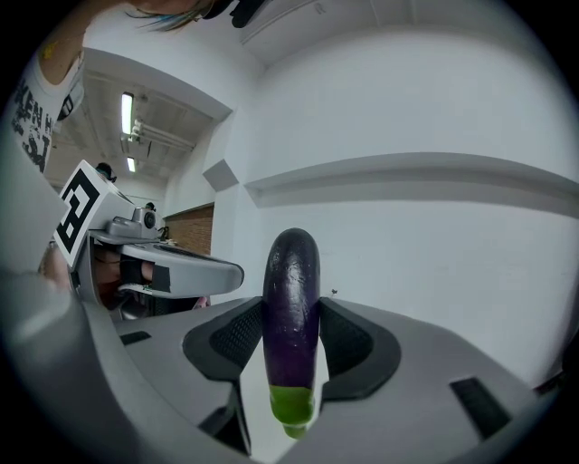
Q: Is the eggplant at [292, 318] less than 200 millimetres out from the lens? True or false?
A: true
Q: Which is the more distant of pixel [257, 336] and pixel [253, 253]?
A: pixel [253, 253]
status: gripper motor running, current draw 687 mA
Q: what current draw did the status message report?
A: it reported a current draw of 687 mA.
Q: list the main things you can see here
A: eggplant, gripper jaws, black and white marker, white wall, ceiling lights
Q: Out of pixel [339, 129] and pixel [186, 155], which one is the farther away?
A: pixel [186, 155]
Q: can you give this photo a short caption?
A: gripper holding up an eggplant
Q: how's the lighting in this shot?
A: bright and fairly even indoor light
